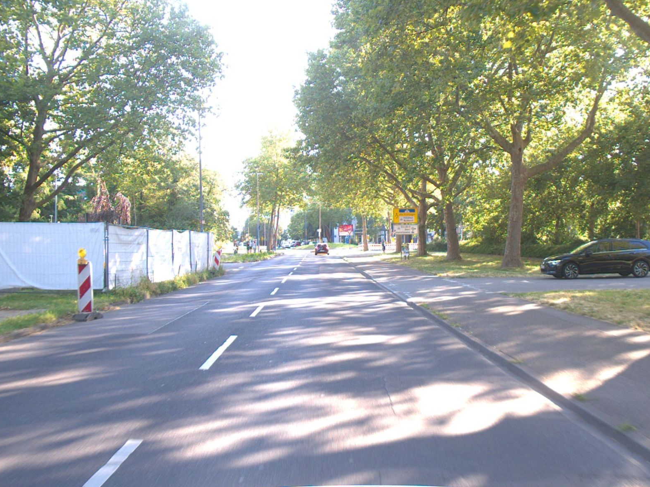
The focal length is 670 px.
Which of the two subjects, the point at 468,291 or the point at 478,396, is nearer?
the point at 478,396

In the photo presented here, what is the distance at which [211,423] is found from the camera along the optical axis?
6.44 meters

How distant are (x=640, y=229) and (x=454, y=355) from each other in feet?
118

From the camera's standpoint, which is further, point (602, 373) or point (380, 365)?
point (380, 365)

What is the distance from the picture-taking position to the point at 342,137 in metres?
48.1

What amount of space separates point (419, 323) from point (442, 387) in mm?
6359

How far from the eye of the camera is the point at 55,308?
55.8 ft

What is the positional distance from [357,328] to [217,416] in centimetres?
682

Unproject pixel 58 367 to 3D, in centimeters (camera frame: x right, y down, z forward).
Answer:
(-381, 168, 973)

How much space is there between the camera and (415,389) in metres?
7.74

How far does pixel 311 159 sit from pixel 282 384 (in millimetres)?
40666

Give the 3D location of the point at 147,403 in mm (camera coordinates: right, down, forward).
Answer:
(-1915, 1647, 7331)

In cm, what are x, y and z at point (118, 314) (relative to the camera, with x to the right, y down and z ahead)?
(-516, 169, 1694)

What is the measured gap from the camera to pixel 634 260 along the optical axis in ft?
83.0

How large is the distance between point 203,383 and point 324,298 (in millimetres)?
12213

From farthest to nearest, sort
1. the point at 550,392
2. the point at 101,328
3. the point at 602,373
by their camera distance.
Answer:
the point at 101,328, the point at 602,373, the point at 550,392

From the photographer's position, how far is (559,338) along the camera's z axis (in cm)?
1121

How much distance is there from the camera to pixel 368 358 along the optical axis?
9.83 m

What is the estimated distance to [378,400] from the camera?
7177 mm

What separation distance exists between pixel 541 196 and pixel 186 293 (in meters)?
34.6

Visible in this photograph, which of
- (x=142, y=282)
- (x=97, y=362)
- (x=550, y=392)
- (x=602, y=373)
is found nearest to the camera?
(x=550, y=392)

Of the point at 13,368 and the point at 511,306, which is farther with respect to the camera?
the point at 511,306

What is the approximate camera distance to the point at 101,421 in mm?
6563
